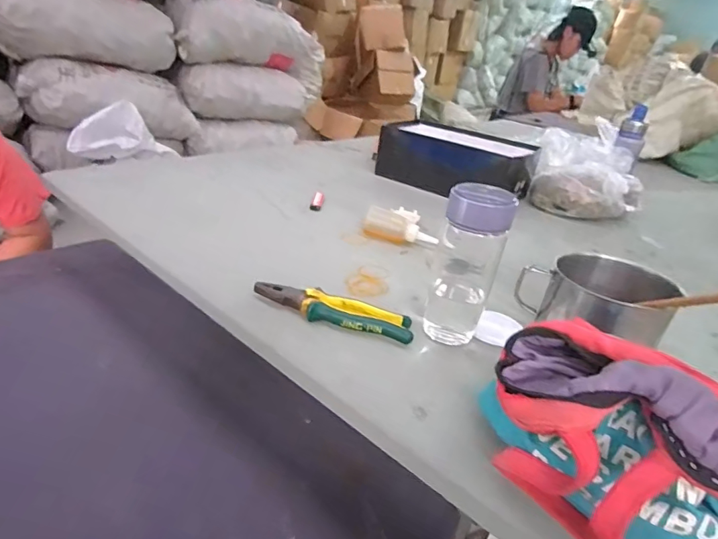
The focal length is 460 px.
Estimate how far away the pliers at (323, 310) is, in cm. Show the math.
Edge pixels: (253, 291), (411, 330)
Real span parallel to the image plane ≈ 19.8 cm
Apparent span = √((411 - 253)² + (330 - 291)²) = 163 px
Depth = focal length × real span / apparent span = 460 × 19.8 / 163 = 55.9 cm
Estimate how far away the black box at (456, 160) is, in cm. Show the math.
Edge pixels: (377, 147), (531, 178)
Real span parallel to the image plane ≈ 37.4 cm
Apparent span = √((531 - 377)² + (178 - 147)²) = 157 px
Depth = focal length × real span / apparent span = 460 × 37.4 / 157 = 109.6 cm
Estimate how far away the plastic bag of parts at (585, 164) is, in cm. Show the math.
Edge pixels: (528, 191), (641, 191)
Real span parallel to the image plane ≈ 25.8 cm
Apparent span = 641 - 528 = 113 px
Depth = focal length × real span / apparent span = 460 × 25.8 / 113 = 105.0 cm
